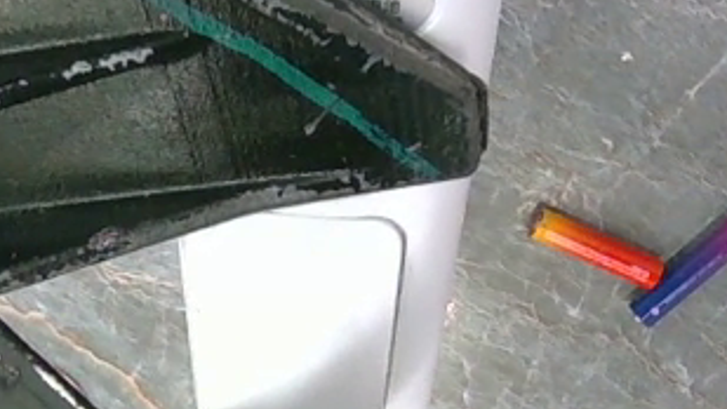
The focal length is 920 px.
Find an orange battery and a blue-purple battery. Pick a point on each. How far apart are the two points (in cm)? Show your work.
Orange battery: pixel (558, 231), depth ≈ 29.1 cm
Blue-purple battery: pixel (695, 266), depth ≈ 28.9 cm
Gap across the image ≈ 4.4 cm
Depth gap = 29.1 − 28.9 = 0.2 cm
Straight-line distance = √(gap across the image² + depth gap²) = √(4.4² + 0.2²) = 4.4 cm
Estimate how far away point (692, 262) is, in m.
0.290
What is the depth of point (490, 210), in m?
0.301
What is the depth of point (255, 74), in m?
0.104
